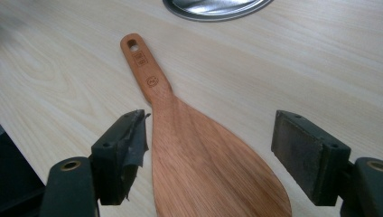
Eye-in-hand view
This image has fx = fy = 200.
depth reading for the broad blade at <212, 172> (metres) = 0.129
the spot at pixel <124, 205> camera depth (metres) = 0.136
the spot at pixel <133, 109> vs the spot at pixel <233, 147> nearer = spot at pixel <233, 147>
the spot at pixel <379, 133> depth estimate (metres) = 0.132
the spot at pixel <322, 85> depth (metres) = 0.155
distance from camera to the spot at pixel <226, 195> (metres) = 0.121
